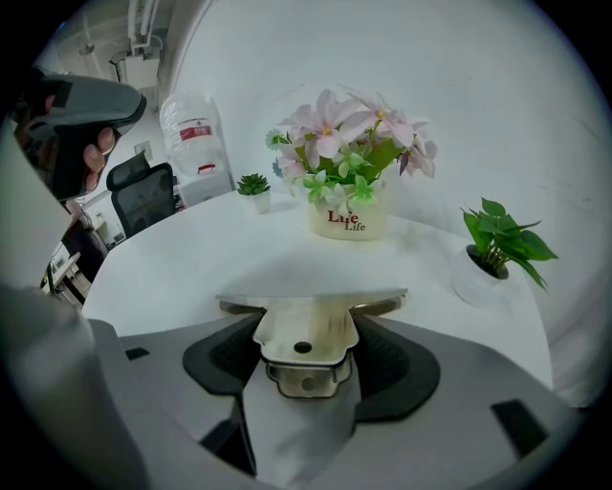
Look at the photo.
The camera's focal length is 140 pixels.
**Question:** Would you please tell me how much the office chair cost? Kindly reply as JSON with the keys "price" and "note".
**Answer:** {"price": null, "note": "The price of the office chair can't be told from the photo."}

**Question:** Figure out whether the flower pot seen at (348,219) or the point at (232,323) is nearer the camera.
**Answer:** point at (232,323)

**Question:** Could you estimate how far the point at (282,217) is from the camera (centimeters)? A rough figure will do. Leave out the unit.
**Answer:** 29

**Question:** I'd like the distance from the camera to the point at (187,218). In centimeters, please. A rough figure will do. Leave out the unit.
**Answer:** 37

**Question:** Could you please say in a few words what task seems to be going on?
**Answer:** Possibly arranging or handling tabletop decorations.

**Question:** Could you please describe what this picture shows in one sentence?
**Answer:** A fisheye view from a gripper shows a metal piece held between its jaws in front of a white table with potted plants and flowers, with an office chair and a hand holding a grey and black device in the background.

